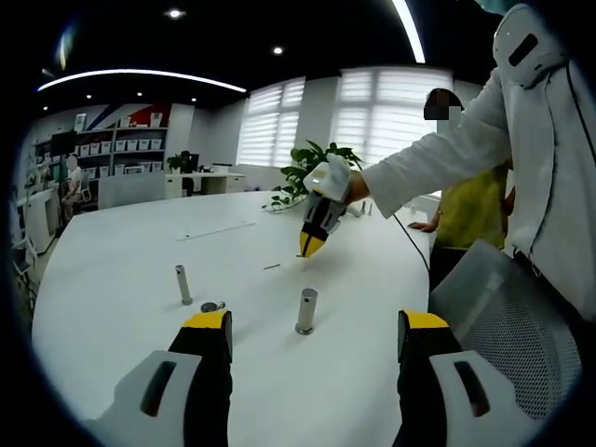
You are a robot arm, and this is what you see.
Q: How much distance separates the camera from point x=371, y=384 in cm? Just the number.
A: 15.9
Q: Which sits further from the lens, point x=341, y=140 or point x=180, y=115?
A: point x=180, y=115
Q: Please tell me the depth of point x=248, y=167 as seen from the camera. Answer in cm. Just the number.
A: 376.4
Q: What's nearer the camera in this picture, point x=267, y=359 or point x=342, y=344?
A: point x=267, y=359
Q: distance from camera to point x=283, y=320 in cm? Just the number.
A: 25.4
